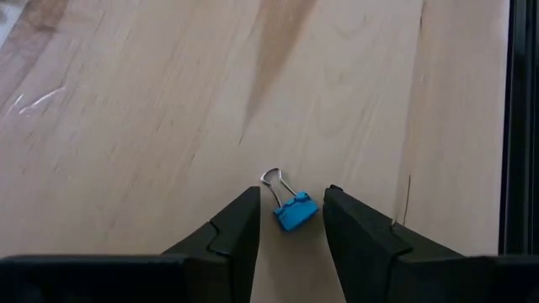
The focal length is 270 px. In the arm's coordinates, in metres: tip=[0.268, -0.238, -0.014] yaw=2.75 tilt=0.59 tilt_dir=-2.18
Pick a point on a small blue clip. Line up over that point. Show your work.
Small blue clip: pixel (292, 213)
Spot straight below the gripper: (295, 201)
Gap right in the picture ≈ -0.002 m
Gap up in the picture ≈ -0.005 m
Picture right, in the arm's axes = (cos(yaw), sin(yaw)) = (cos(2.75), sin(2.75)) = (-0.924, 0.382)
Picture up, in the arm's axes = (-sin(yaw), cos(yaw)) = (-0.382, -0.924)
Move = gap right × picture right + gap up × picture up = -0.002 × (-0.924, 0.382) + (-0.005) × (-0.382, -0.924) = (0.004, 0.004) m
Target = tip + move = (0.268, -0.238) + (0.004, 0.004) = (0.272, -0.234) m
Length of the move = √(0.004² + 0.004²) = 0.006 m
Already lined up (within 0.02 m)? 0.006 < 0.02, so yes
